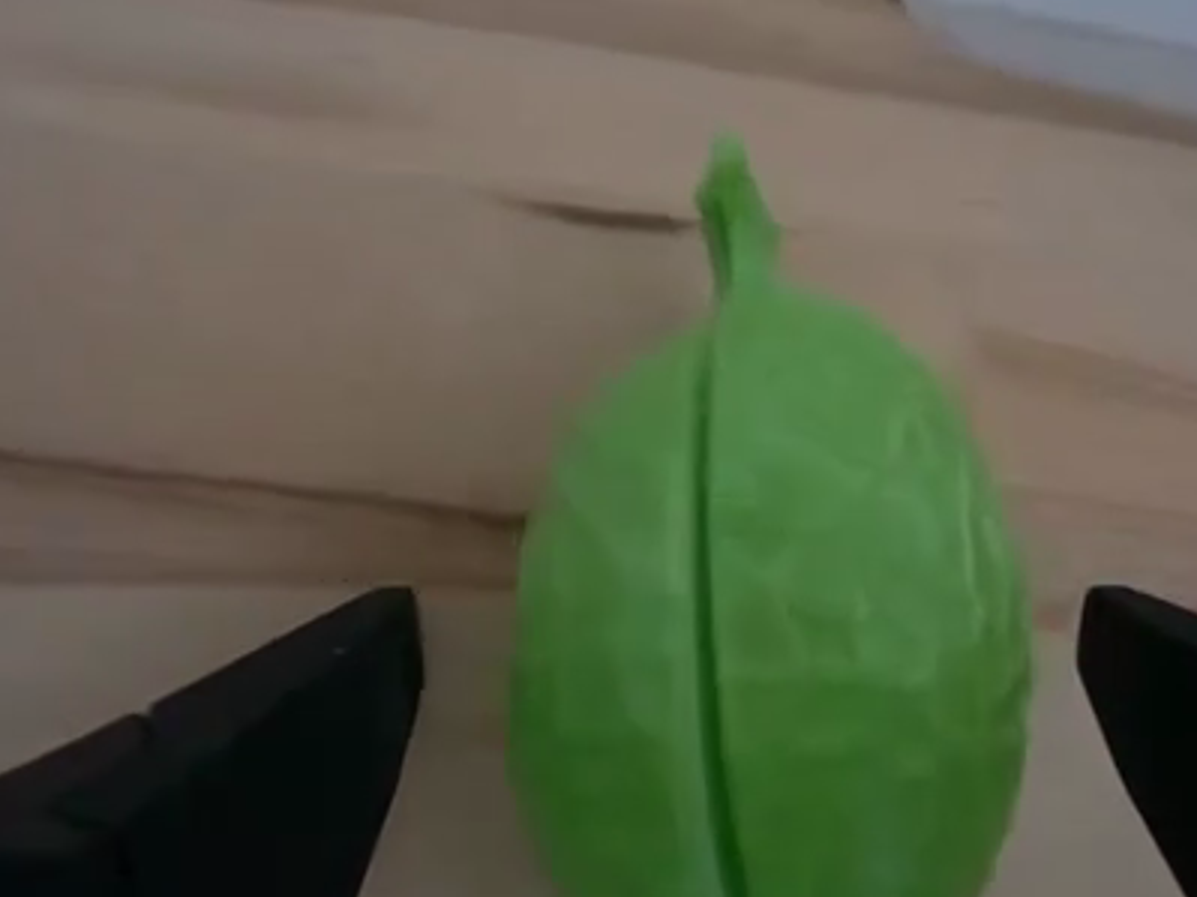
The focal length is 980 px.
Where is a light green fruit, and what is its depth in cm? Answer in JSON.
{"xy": [769, 658], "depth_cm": 7.8}
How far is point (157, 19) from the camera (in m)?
0.112
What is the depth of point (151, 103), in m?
0.112
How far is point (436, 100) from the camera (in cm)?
11.9
